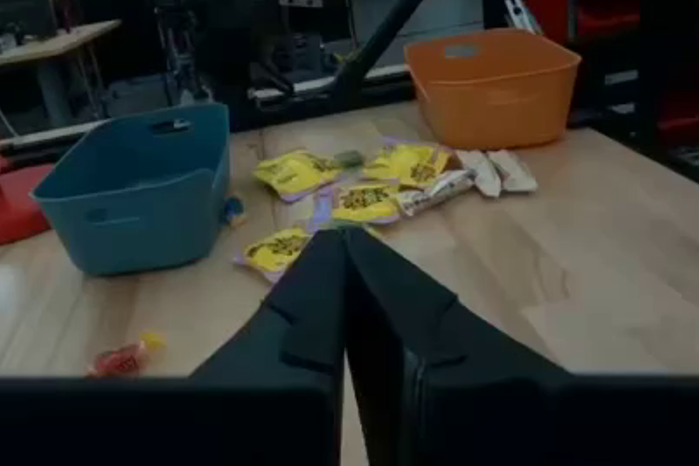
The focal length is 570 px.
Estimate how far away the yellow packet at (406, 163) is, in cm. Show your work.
True span ≈ 7.0 cm
Edge pixels: (374, 159), (444, 169)
Span in pixels = sqrt((444 - 374)^2 + (169 - 159)^2) = 71 px
Depth = focal length * true span / span in pixels = 570 * 7.0 / 71 = 56.2 cm
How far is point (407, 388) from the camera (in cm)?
6.5
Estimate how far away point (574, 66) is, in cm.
50.7
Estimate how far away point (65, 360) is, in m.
0.370
